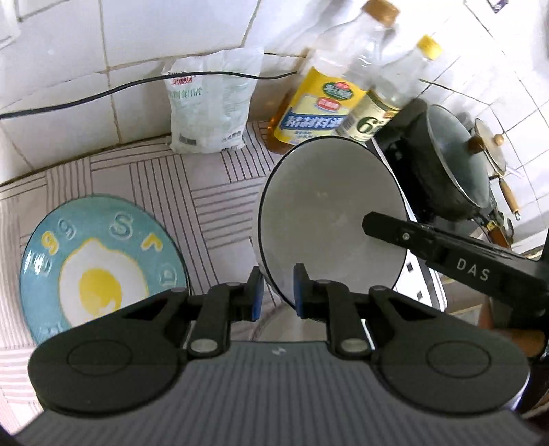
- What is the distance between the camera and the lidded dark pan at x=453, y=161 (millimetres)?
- Its depth is about 397 mm.
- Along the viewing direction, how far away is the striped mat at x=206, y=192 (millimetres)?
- Around 312 mm.
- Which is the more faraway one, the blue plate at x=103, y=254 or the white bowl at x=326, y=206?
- That's the blue plate.
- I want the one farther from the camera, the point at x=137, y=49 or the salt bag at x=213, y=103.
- That would be the salt bag at x=213, y=103.
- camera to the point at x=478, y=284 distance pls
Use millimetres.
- Approximately 101 mm.
